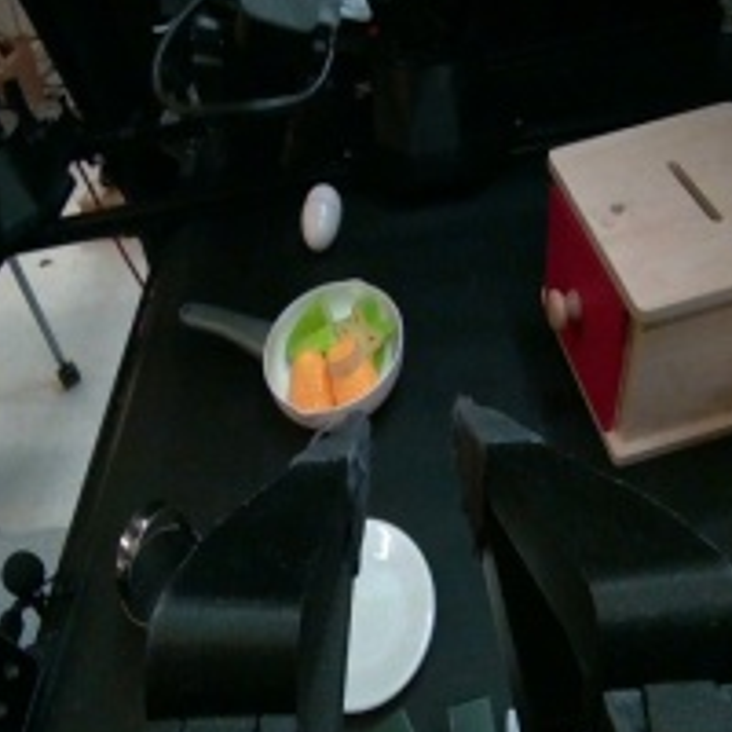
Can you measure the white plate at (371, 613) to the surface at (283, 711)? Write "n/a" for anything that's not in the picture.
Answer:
About 11.7 inches apart.
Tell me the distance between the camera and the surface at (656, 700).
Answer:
Looks like 2.7 inches.
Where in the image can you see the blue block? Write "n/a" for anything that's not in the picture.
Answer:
n/a
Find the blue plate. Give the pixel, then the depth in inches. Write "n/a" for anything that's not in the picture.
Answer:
n/a
